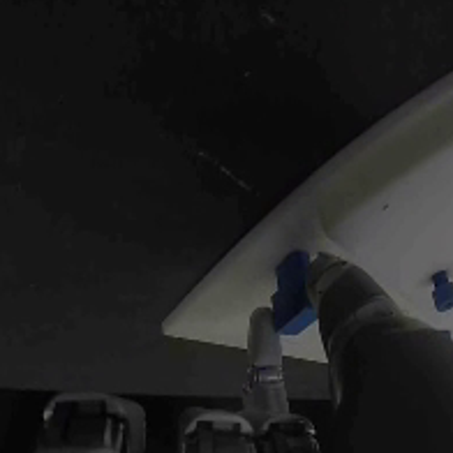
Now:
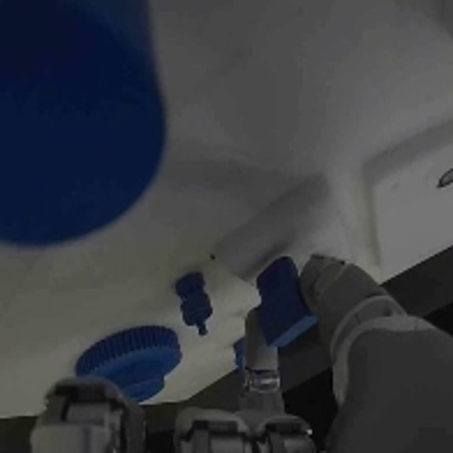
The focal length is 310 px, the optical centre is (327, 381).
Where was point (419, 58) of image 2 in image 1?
out of view
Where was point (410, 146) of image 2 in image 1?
out of view
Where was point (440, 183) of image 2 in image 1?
out of view
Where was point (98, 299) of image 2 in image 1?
[445, 317]
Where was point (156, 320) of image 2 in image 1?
[451, 328]
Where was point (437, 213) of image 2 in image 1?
out of view
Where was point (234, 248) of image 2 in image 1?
out of view
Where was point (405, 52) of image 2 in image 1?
out of view
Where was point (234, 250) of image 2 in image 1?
out of view
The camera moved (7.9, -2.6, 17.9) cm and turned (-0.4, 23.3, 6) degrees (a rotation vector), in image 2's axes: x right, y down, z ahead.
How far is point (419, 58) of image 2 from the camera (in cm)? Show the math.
In image 1: out of view, so can't triangulate
Estimated depth ≈ 7.3 cm
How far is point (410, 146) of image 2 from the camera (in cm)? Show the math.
In image 1: out of view, so can't triangulate
Estimated depth ≈ 11.1 cm
